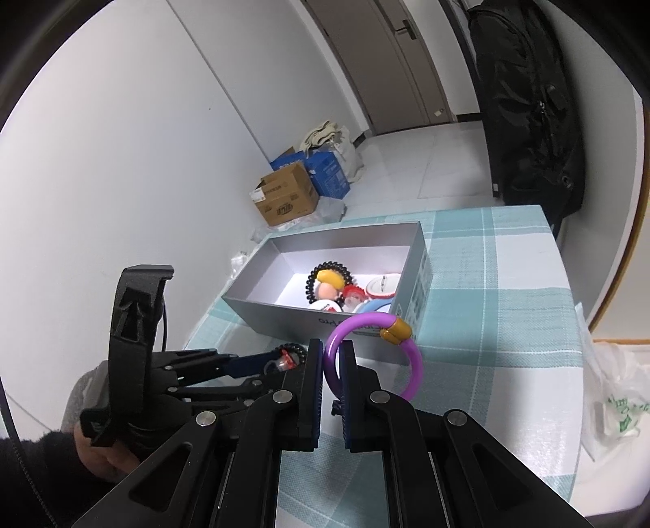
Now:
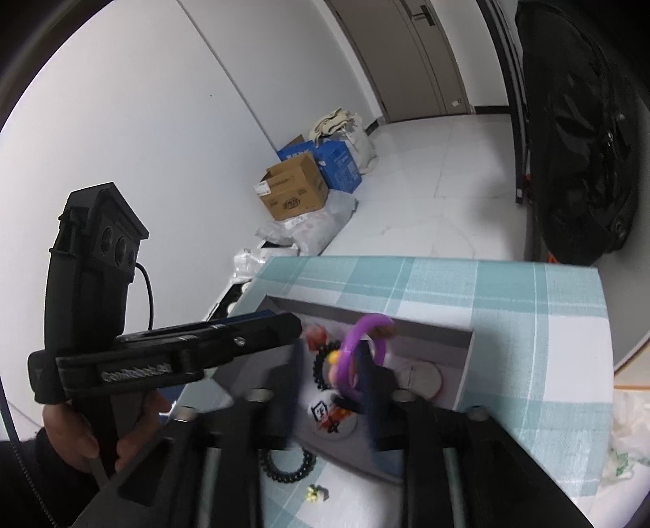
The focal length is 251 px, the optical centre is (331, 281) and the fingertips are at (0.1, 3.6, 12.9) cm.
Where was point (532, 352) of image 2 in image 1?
[483, 259]
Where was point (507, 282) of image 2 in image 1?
[459, 220]
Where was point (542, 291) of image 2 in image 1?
[489, 222]
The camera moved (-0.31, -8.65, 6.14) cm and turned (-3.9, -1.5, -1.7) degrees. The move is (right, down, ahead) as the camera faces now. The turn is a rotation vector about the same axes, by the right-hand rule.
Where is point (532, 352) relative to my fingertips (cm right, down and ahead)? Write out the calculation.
Same point in image 1: (483, 259)
Lens distortion: too large to triangulate
Estimated depth ≈ 14.3 cm
Right of the camera ≈ 15.7 cm
Down from the camera ≈ 5.5 cm
From the fingertips = (right, down, depth) − fingertips = (15.7, 5.5, 14.3) − (0.1, 3.6, 12.9) = (15.6, 1.9, 1.4) cm
Between the fingers? no
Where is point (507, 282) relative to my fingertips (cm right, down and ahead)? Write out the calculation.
Same point in image 1: (459, 220)
Lens distortion: too large to triangulate
Estimated depth ≈ 19.3 cm
Right of the camera ≈ 16.5 cm
Down from the camera ≈ 0.0 cm
From the fingertips = (right, down, depth) − fingertips = (16.5, 0.0, 19.3) − (0.1, 3.6, 12.9) = (16.4, -3.6, 6.4) cm
Between the fingers? no
